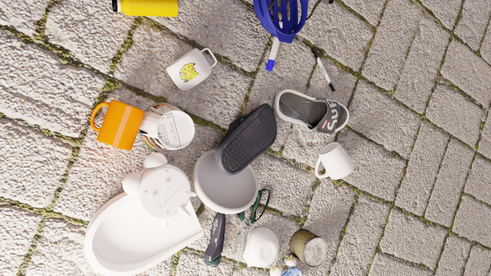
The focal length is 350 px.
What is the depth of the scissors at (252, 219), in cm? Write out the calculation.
Edges: (266, 188), (233, 251)
Real size across the view ≈ 19.8 cm
Apparent size = sqrt((266 - 233)^2 + (251 - 188)^2) = 71 px
Distance = focal length * real size / apparent size = 350 * 19.8 / 71 = 97.6 cm
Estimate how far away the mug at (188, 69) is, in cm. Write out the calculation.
Edges: (173, 82), (213, 54)
Real size across the view ≈ 11.7 cm
Apparent size = sqrt((213 - 173)^2 + (82 - 54)^2) = 49 px
Distance = focal length * real size / apparent size = 350 * 11.7 / 49 = 83.6 cm
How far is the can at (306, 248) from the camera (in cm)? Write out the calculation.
Edges: (292, 236), (325, 258)
Real size across the view ≈ 11.9 cm
Apparent size = sqrt((325 - 292)^2 + (258 - 236)^2) = 40 px
Distance = focal length * real size / apparent size = 350 * 11.9 / 40 = 104.1 cm
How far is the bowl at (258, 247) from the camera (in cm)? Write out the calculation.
Edges: (260, 226), (260, 267)
Real size across the view ≈ 11.5 cm
Apparent size = 267 - 226 = 41 px
Distance = focal length * real size / apparent size = 350 * 11.5 / 41 = 98.2 cm
